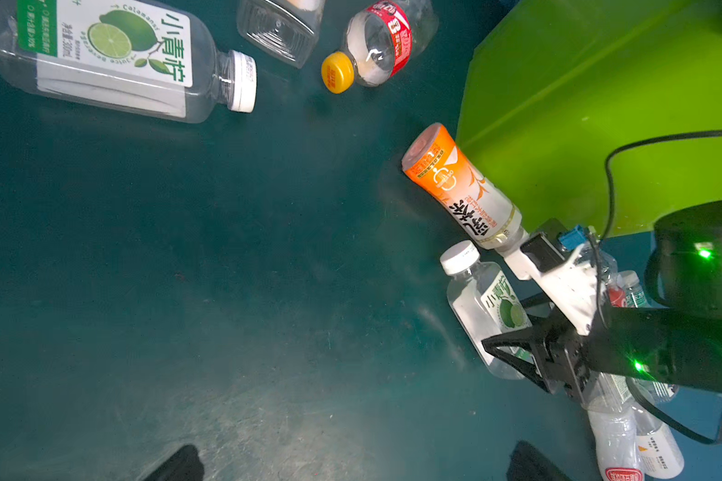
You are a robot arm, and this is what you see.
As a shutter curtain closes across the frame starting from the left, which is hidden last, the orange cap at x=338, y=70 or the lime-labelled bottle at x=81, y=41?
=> the orange cap
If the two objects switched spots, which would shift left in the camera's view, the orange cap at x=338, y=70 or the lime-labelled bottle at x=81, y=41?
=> the orange cap
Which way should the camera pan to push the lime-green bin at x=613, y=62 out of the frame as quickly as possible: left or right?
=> left
